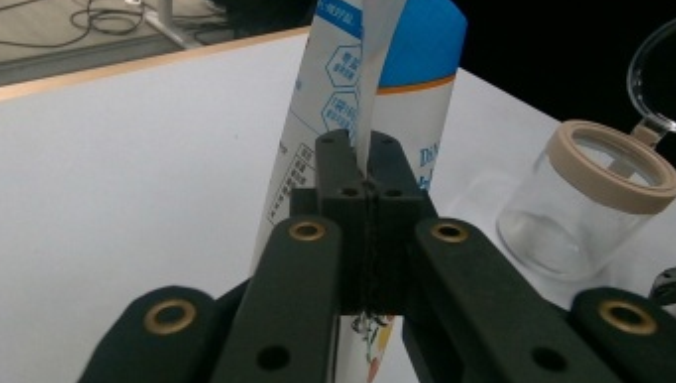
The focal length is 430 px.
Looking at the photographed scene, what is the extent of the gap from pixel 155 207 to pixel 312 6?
1.513 m

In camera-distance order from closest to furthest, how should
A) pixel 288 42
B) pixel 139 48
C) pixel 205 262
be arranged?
pixel 205 262, pixel 288 42, pixel 139 48

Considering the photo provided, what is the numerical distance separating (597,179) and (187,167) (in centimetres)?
27.3

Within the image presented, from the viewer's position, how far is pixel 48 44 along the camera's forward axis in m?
1.572

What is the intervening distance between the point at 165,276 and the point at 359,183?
0.189m

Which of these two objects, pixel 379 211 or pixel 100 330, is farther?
pixel 100 330

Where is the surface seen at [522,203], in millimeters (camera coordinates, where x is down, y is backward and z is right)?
(9, -322, 136)

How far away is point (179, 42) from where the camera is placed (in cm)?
179.6

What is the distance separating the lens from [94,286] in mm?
228

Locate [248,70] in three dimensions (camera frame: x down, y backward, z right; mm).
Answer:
(-126, -442, -93)

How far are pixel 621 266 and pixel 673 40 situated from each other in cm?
17.2

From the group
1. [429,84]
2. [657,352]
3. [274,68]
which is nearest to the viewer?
[657,352]

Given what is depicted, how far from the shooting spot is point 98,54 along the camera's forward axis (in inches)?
63.11

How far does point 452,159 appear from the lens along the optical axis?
0.408 meters

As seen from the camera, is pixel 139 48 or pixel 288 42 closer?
pixel 288 42

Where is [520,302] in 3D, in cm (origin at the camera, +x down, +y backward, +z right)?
(1.6, -6.2, 2.6)

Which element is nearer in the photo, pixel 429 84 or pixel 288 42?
pixel 429 84

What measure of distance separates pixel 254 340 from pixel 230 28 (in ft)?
7.133

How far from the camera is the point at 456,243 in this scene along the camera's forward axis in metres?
0.076

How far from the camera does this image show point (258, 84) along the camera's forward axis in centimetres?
42.7

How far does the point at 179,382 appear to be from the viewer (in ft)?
0.164

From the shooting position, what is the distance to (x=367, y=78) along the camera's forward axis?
0.100 meters

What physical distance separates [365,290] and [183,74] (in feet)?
1.241
